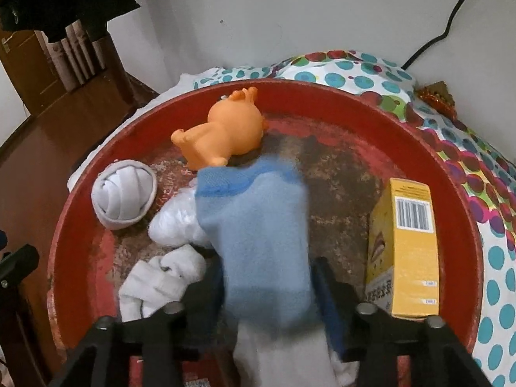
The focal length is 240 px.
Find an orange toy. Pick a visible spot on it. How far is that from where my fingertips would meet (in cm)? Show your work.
Where the fingertips would meet: pixel (272, 257), depth ~ 12.9 cm
Orange toy: pixel (226, 135), depth ~ 17.6 cm
Ahead = object depth - fingertip depth = 17.6 - 12.9 = 4.7 cm
Right of the fingertips ~ -3.5 cm
Down from the fingertips ~ -8.0 cm
Straight-line distance = sqrt(ahead**2 + right**2 + down**2) = sqrt(4.7**2 + (-3.5)**2 + (-8.0)**2) = 9.9 cm
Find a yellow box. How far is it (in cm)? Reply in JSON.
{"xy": [406, 248], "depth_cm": 11.1}
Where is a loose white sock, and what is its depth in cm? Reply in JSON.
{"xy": [160, 280], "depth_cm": 11.8}
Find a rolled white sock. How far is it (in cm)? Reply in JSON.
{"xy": [123, 198], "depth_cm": 14.8}
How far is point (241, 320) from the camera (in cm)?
9.9
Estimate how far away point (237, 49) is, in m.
0.517
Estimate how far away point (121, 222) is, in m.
0.154
